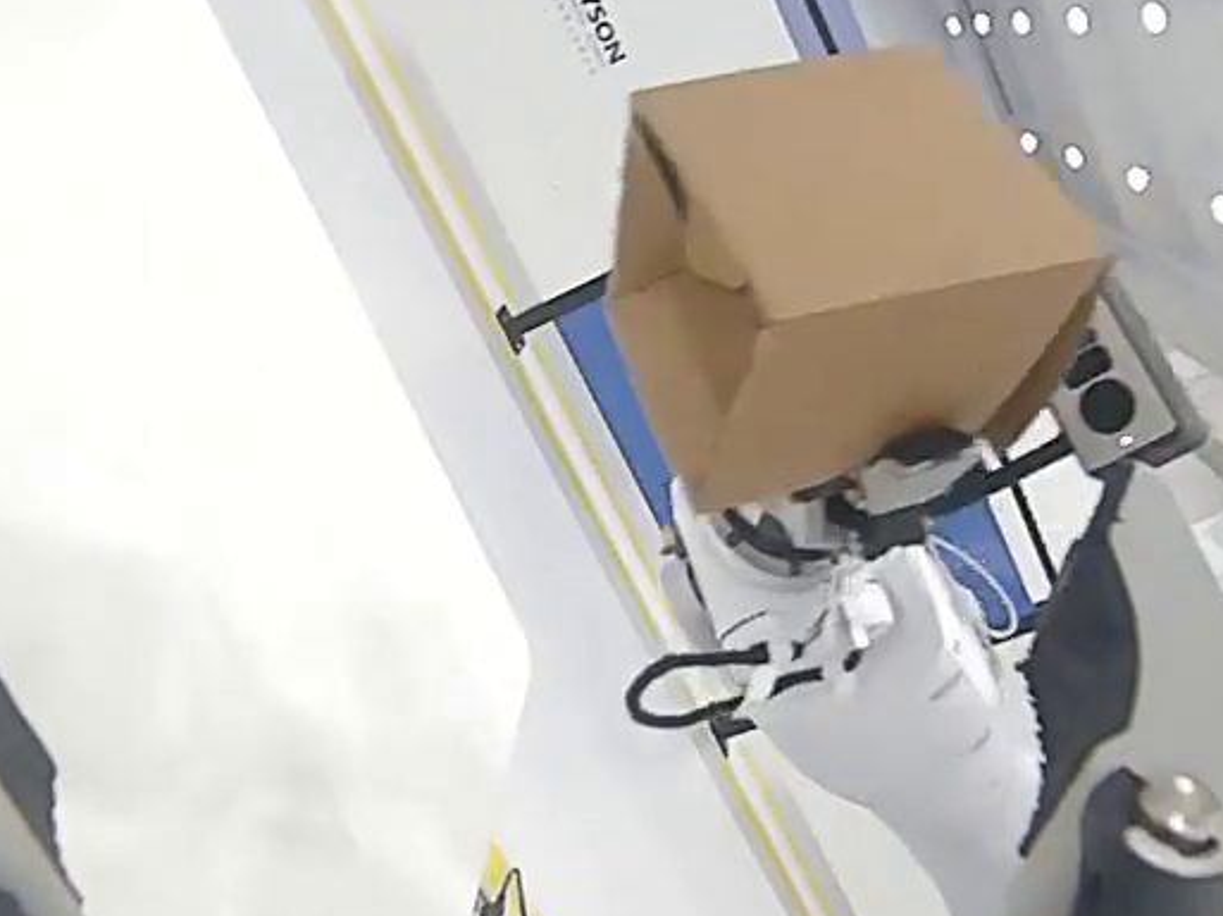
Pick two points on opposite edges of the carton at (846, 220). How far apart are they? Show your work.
Physical size ≈ 9.4 cm
Opposite edges: (808, 60), (897, 434)
Size in the image = √((897 - 808)² + (434 - 60)²) = 384 px
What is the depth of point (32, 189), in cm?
47.9
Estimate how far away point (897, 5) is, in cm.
661.5
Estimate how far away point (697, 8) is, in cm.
295.9
